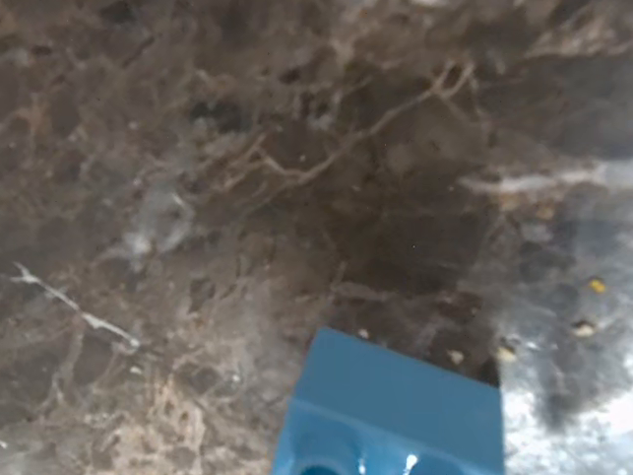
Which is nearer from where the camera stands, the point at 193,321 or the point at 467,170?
the point at 467,170

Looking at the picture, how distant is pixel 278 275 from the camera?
0.11 meters

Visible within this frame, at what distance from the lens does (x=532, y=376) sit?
0.11m

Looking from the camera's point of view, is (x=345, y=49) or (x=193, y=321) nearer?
(x=345, y=49)

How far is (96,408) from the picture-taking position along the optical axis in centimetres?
13.0

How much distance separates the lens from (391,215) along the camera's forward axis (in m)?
0.10

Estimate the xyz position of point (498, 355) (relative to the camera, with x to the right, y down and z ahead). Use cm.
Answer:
(3.0, 1.7, 10.6)

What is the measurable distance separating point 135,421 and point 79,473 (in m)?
0.02

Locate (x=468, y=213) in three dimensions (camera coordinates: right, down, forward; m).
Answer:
(0.023, -0.004, 0.098)

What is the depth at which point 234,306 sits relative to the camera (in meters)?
0.11

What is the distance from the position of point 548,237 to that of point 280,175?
4.2 cm

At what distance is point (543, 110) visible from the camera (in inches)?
3.53

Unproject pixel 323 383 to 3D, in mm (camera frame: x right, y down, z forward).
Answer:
(1, 20, 99)

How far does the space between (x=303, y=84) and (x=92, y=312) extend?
56 mm

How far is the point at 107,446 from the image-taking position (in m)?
0.13

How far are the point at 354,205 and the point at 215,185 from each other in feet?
0.07

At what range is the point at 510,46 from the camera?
0.287ft

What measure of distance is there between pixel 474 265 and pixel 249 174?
3.7 centimetres

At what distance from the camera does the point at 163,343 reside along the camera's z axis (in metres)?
0.12

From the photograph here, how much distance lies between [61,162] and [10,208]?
1.4 cm
